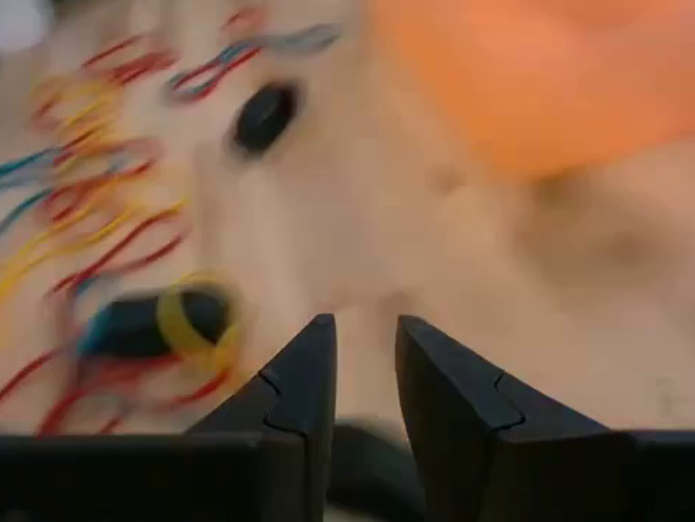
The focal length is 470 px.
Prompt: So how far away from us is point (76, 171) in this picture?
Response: Around 29.5 centimeters

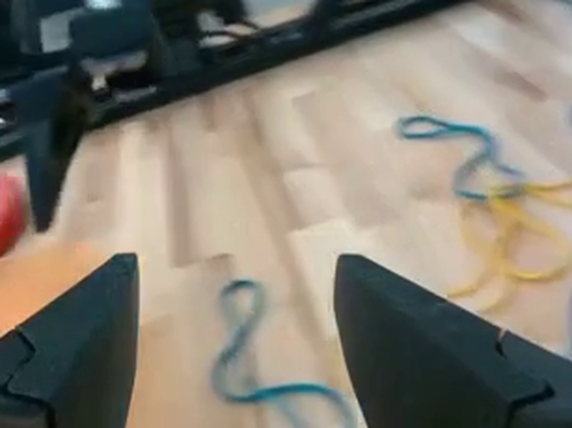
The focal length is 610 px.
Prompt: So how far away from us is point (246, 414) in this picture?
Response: Around 32.6 centimeters

